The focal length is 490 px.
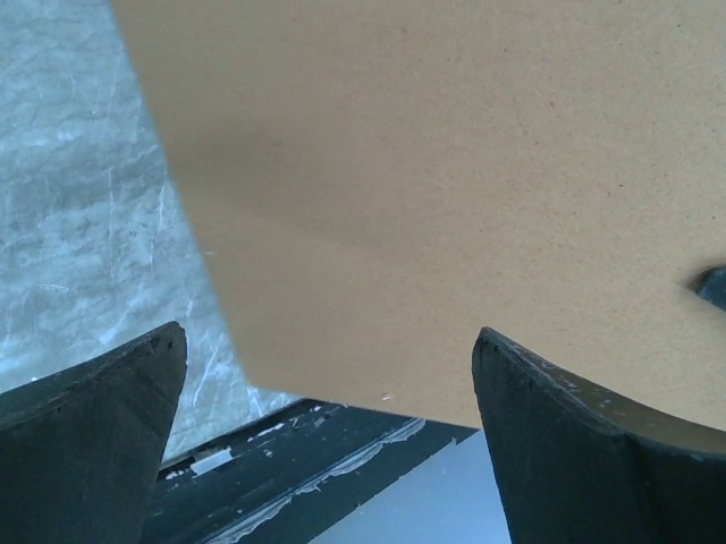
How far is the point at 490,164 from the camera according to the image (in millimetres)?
194

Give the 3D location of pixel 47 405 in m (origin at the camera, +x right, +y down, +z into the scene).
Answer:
(-0.054, 0.023, 0.081)

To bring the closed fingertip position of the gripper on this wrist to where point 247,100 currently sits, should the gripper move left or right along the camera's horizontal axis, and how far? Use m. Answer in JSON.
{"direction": "left", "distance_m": 0.044}

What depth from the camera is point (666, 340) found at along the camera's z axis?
7.86 inches

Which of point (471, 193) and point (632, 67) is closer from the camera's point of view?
point (632, 67)

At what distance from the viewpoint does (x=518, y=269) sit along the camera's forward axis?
0.212 meters

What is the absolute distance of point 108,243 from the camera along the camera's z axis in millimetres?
273

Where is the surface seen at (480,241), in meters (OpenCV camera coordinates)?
(0.051, -0.013, 0.213)

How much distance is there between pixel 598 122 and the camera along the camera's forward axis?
0.558 feet

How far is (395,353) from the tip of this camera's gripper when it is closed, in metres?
0.129

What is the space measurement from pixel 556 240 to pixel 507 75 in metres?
0.067

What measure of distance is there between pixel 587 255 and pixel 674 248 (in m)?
0.029

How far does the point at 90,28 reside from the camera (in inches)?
9.91

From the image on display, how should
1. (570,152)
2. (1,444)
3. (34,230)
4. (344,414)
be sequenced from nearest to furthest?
(1,444), (570,152), (34,230), (344,414)

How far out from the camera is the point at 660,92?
0.518 feet

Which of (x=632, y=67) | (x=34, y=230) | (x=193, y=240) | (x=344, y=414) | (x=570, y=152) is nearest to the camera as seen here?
(x=632, y=67)

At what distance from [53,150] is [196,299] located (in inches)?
4.68

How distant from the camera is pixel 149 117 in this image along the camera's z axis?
0.911 feet

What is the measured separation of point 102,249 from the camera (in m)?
0.271

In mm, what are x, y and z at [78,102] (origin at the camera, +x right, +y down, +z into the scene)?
(-150, -90, 253)

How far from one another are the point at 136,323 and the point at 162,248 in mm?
48

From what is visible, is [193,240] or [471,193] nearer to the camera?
[471,193]

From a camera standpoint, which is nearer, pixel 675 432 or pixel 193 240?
pixel 675 432

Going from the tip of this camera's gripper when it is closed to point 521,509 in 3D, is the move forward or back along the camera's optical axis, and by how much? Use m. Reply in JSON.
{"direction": "back", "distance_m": 0.042}

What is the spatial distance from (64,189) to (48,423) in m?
0.216

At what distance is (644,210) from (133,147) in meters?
0.257

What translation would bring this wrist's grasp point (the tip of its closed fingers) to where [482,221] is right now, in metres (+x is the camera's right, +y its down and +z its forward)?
(0.061, -0.040, 0.059)
